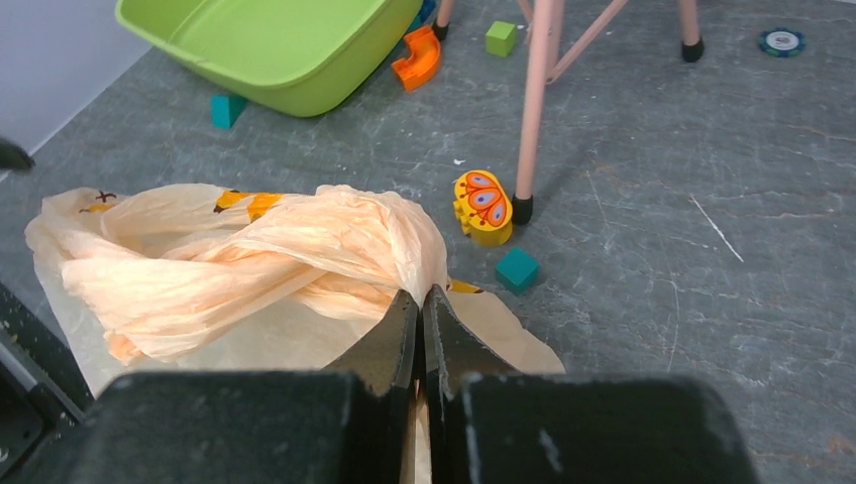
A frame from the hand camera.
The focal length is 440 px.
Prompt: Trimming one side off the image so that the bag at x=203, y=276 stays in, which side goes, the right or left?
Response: right

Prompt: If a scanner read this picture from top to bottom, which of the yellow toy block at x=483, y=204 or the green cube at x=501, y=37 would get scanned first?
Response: the green cube

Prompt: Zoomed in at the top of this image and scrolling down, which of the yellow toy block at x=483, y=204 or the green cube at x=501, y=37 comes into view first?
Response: the green cube

